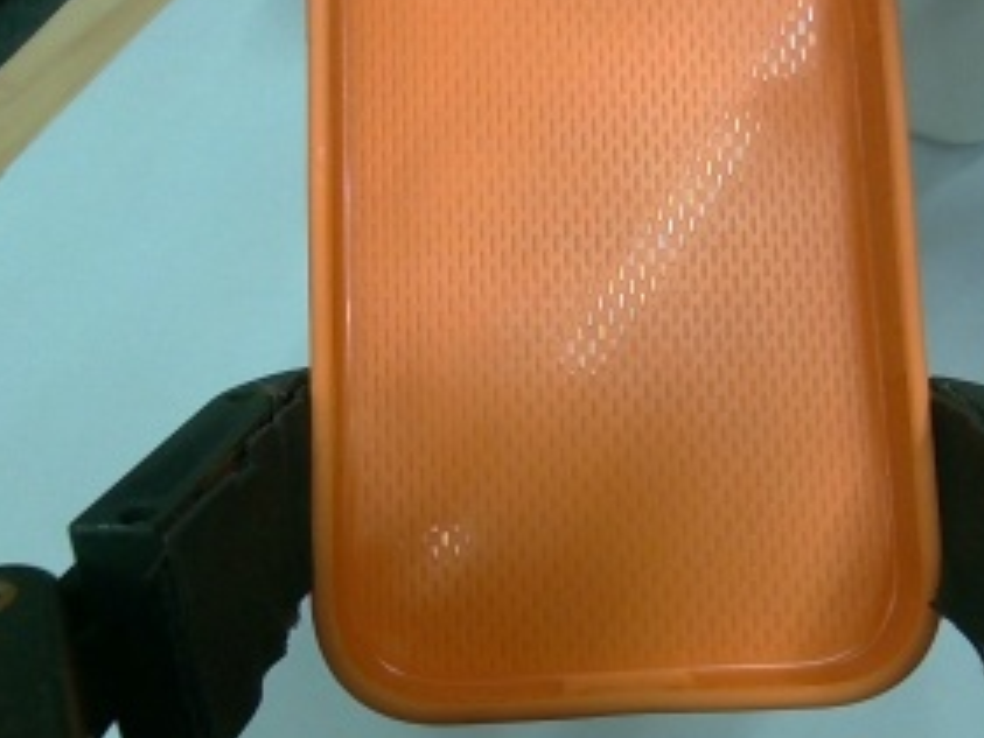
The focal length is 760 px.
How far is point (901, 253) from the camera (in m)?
0.088
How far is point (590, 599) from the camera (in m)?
0.090
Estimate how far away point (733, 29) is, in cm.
9.9
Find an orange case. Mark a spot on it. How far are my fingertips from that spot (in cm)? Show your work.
Where the fingertips would meet: pixel (611, 443), depth: about 11.4 cm
Orange case: pixel (625, 519), depth: about 9.2 cm
Forward = object depth - fingertip depth = 9.2 - 11.4 = -2.2 cm
Right of the fingertips: about 0.0 cm
Down from the fingertips: about 0.8 cm
Total distance = sqrt(forward^2 + right^2 + down^2) = sqrt((-2.2)^2 + 0.0^2 + 0.8^2) = 2.3 cm
